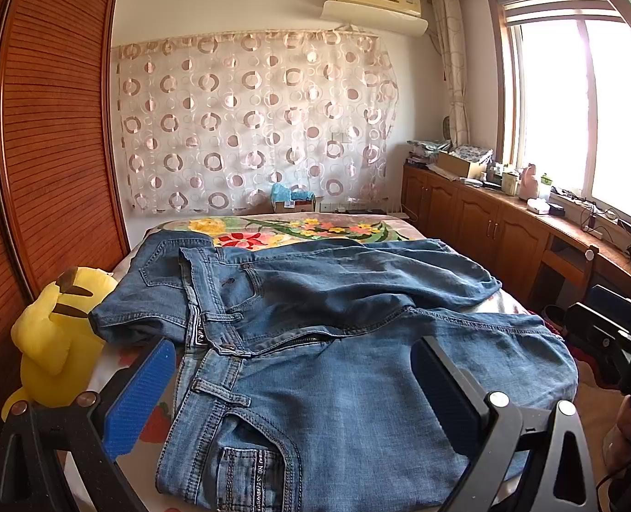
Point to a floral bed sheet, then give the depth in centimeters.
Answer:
(299, 230), 142.8 centimeters

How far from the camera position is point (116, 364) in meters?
0.276

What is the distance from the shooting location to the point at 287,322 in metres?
0.365

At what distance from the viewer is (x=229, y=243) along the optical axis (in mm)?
1257

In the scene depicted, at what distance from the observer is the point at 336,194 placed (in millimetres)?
2274

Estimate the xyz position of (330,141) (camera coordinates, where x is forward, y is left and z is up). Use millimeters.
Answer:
(2103, -126, 894)

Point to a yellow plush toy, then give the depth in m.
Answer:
(56, 334), 0.363 m

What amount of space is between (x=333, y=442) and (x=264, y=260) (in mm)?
343

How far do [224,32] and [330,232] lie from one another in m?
1.708

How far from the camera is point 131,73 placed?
1480mm

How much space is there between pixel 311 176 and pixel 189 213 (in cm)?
101.8

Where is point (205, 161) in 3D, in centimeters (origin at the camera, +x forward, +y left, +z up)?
(195.8, 82.5, 72.4)

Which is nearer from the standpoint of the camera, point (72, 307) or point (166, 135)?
point (72, 307)

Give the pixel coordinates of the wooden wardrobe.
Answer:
(1, 205)

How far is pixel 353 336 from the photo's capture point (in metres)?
0.344

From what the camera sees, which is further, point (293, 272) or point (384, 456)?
point (293, 272)

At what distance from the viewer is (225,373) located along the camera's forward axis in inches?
10.33

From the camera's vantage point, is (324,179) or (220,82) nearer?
(220,82)

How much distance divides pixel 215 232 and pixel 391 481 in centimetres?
133.3

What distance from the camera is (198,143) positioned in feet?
6.197
